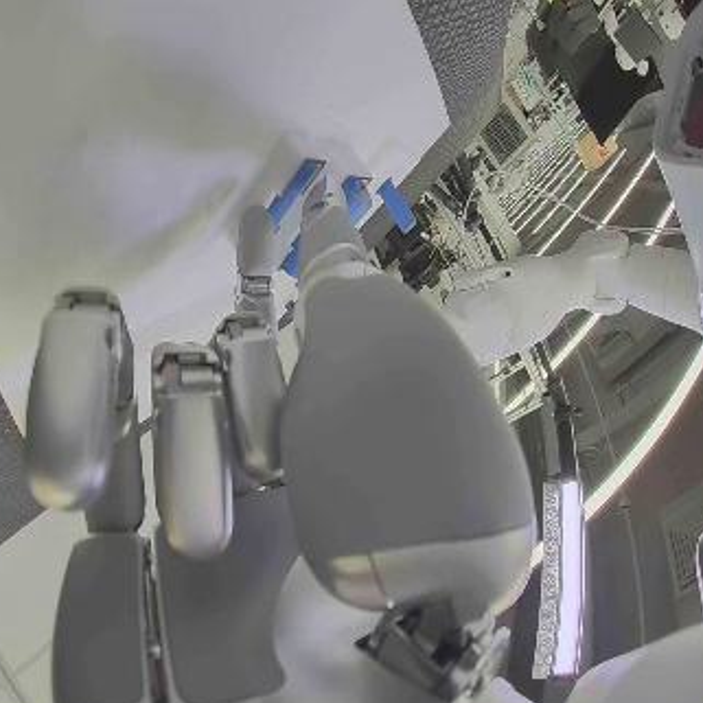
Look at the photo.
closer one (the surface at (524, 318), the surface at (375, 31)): surface at (375, 31)
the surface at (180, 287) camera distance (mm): 138
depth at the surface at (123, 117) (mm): 47
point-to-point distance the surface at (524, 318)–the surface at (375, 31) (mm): 386
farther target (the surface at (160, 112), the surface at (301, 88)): surface at (301, 88)
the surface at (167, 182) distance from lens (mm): 76
